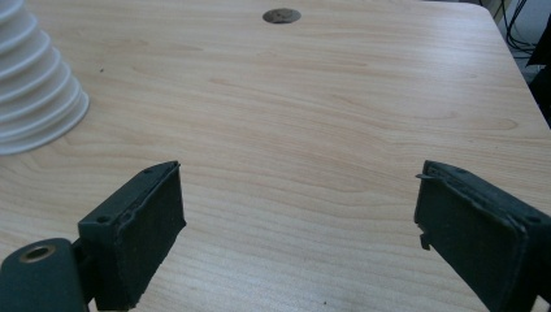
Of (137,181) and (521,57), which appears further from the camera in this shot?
(521,57)

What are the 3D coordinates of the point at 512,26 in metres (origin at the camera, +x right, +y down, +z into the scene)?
(1.068, -0.580, 1.262)

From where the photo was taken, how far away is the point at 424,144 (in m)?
0.201

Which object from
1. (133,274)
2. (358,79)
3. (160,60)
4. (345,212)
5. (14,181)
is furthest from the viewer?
(160,60)

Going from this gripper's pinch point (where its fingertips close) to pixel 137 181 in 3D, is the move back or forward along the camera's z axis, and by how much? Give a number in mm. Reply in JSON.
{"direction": "back", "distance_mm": 35}

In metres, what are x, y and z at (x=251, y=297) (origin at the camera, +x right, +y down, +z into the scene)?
(-0.012, 0.070, 0.140)

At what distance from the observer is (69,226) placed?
17.0 centimetres

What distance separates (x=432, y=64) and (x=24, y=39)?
12.97 inches

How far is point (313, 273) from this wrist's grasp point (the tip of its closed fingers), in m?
0.065

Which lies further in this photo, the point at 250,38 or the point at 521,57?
the point at 521,57

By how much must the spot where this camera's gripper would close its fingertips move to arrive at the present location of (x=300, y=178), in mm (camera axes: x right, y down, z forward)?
(8, 9, 74)

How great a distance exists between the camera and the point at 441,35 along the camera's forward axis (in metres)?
0.307

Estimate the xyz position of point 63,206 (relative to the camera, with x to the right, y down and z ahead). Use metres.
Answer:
(-0.137, 0.032, 0.181)

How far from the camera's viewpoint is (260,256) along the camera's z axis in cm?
15.3

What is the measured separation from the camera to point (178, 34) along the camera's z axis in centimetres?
33.8

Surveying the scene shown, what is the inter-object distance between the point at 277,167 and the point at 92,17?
1.223 ft

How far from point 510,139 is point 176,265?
23.9 cm

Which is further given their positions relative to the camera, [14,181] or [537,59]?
[537,59]

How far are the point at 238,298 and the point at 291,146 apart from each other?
107 mm

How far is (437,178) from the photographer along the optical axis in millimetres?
80

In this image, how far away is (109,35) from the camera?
345 millimetres

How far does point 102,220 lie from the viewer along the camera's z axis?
0.203ft

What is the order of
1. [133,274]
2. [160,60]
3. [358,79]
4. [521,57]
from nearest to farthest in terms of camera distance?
[133,274] → [358,79] → [160,60] → [521,57]

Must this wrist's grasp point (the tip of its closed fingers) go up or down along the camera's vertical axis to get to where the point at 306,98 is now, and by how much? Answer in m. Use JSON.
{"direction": "up", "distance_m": 0.056}

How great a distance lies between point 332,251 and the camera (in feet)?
0.501

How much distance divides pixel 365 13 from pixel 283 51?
13.7 cm

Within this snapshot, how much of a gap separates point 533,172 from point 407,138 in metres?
0.078
